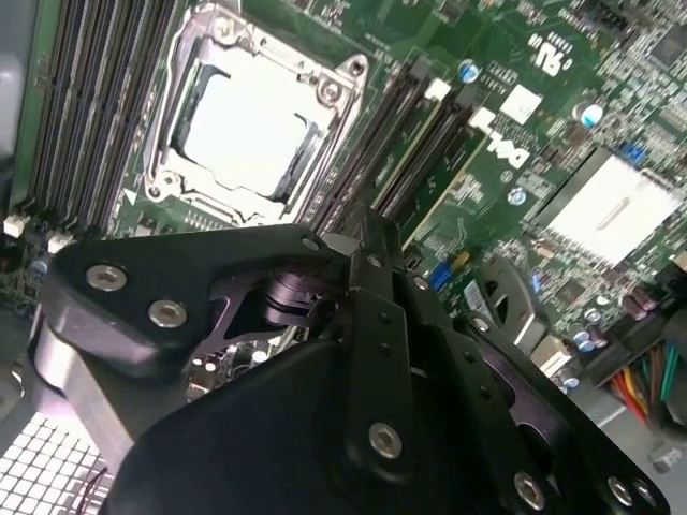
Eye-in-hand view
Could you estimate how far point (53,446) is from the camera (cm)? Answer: 20.4 cm
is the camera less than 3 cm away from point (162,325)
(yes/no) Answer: No
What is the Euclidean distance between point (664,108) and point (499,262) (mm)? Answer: 93 mm
